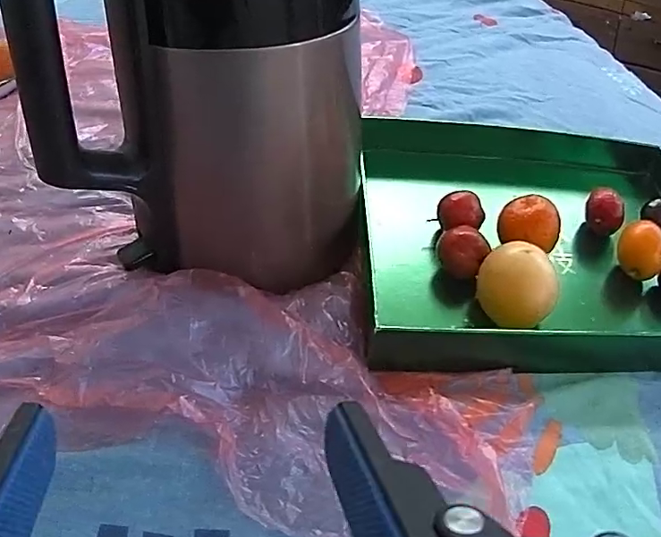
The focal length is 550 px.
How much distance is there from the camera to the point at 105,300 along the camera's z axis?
0.970 ft

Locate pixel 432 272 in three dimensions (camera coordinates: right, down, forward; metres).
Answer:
(0.065, 0.002, 0.348)

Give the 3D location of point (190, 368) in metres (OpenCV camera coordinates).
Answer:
(-0.069, 0.051, 0.267)

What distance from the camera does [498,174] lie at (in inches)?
17.00

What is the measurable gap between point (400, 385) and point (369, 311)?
42 mm

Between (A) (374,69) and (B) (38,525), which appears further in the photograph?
(A) (374,69)

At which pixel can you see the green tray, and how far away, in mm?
(546, 343), 281 mm

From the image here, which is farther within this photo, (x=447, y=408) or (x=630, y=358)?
(x=630, y=358)

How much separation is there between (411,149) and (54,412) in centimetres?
33.2

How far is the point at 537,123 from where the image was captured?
1.645 feet

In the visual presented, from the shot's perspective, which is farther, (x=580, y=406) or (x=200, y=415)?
(x=580, y=406)

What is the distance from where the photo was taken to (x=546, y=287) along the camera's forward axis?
297 millimetres

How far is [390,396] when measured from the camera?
10.50 inches

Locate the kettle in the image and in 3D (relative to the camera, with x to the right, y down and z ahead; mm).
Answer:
(206,62), at (-53, -94, 235)

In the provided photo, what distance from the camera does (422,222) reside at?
38.3 cm

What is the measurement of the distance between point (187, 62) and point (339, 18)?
3.02 inches

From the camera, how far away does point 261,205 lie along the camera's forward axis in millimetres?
293

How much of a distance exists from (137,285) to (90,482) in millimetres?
121

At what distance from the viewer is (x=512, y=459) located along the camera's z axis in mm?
249
